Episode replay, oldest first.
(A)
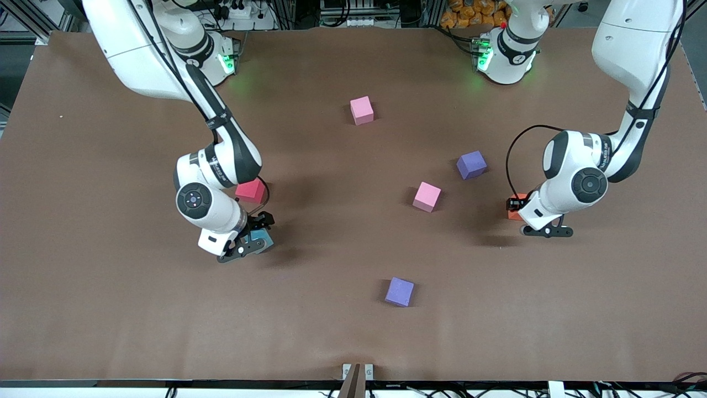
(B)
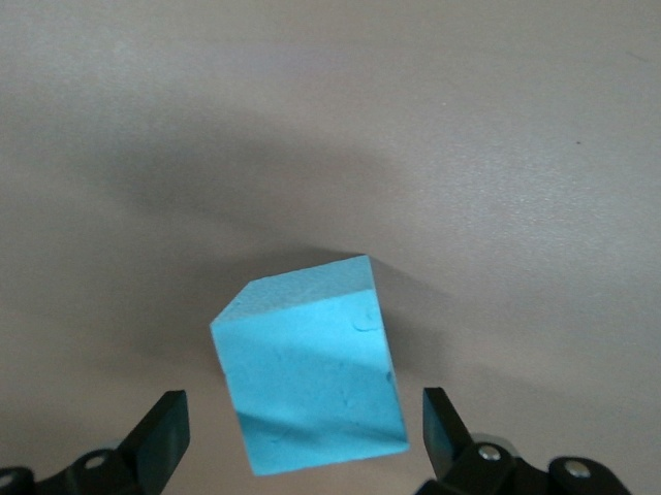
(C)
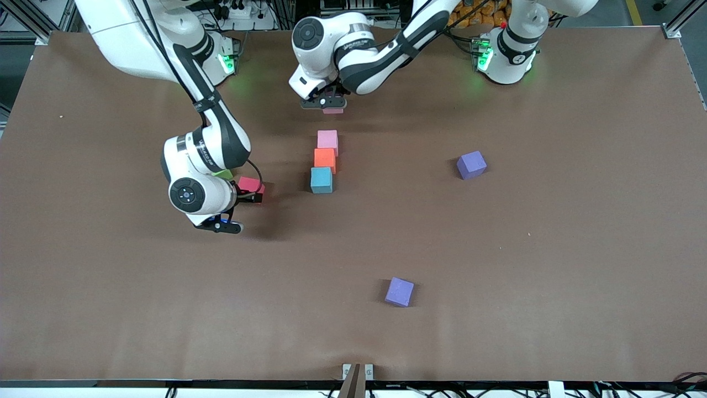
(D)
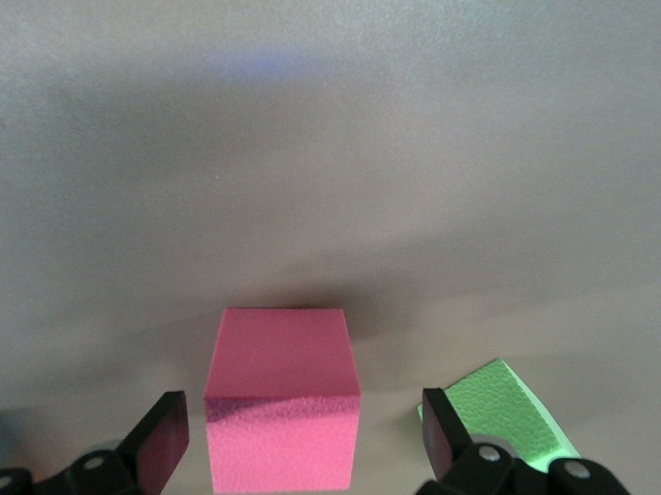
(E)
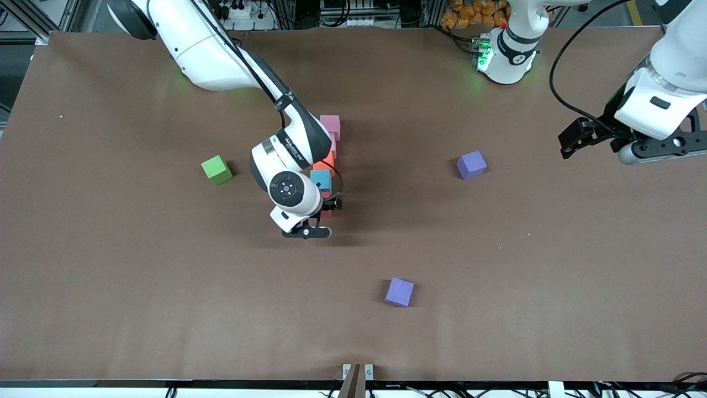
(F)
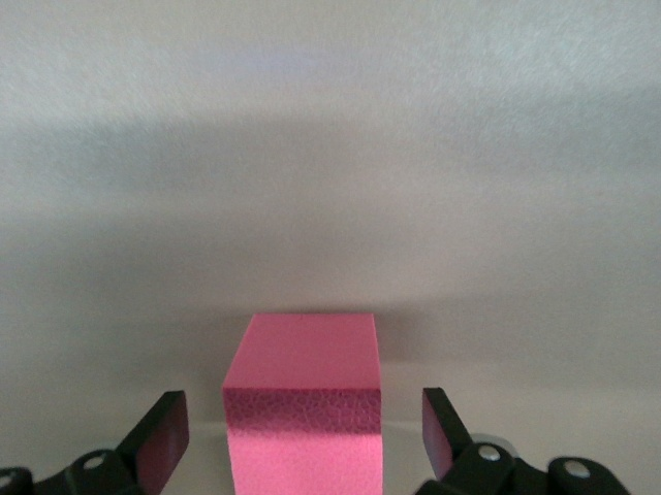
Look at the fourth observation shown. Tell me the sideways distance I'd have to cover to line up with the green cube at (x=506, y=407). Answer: 0.10 meters right
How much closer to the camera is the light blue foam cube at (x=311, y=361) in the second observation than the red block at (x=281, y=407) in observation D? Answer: 0.02 meters
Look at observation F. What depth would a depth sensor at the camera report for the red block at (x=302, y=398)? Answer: approximately 0.14 meters
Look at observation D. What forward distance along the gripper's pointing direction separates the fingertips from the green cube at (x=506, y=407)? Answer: approximately 0.04 meters
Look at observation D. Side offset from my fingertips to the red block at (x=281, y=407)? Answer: 0.01 meters left
